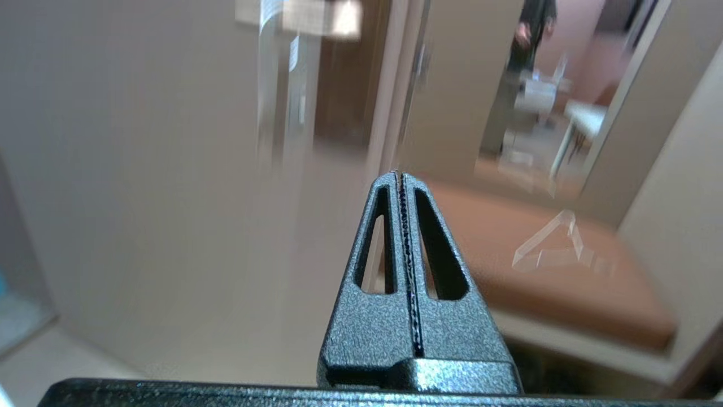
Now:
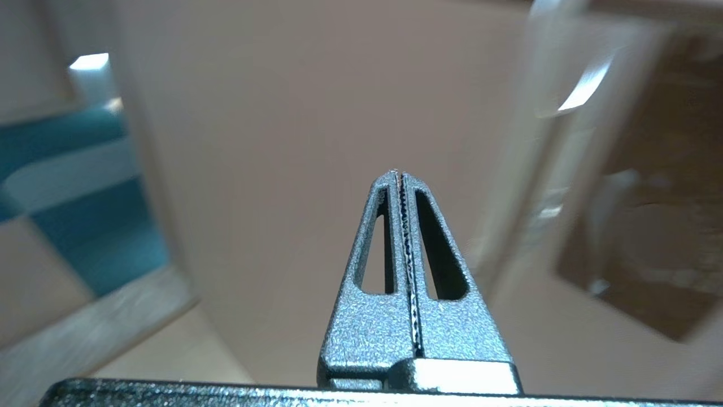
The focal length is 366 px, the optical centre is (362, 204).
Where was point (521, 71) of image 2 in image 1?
[277, 49]
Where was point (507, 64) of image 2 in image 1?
[271, 47]
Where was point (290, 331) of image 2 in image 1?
[172, 279]
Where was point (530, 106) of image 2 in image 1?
[283, 64]
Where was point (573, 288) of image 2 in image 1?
[318, 146]
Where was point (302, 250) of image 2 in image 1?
[177, 195]
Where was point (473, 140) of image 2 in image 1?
[265, 85]
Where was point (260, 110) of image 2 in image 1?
[134, 92]
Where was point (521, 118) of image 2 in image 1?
[281, 70]
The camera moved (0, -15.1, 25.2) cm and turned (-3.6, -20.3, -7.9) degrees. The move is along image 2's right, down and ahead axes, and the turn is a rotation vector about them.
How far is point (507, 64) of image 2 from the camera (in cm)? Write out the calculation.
Match in image 1: (271, 47)
Lens distortion: small
Without the rotation = (271, 47) rotated by (3.6, 20.3, 7.9) degrees = (426, 19)
Disparity in x = 426 - 507 = -81 px
Pixels from centre = 426 - 362 = 64 px
Depth = (focal length * move right - pixels from centre * move ahead) / disparity = (366 * 0 - 64 * 25.2) / (-81) = (0 - 1612.8) / (-81) = -1612.8 / (-81) = 19.9 cm
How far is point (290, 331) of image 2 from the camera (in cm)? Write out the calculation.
Match in image 1: (172, 279)
Lens distortion: small
Without the rotation = (172, 279) rotated by (3.6, 20.3, 7.9) degrees = (311, 233)
Disparity in y = 233 - 331 = -98 px
Pixels from centre = 233 - 204 = 29 px
Depth = (focal length * move down - pixels from centre * move ahead) / disparity = (366 * (-15.1) - 29 * 25.2) / (-98) = (-5526.6 - 730.8) / (-98) = -6257.4 / (-98) = 63.9 cm
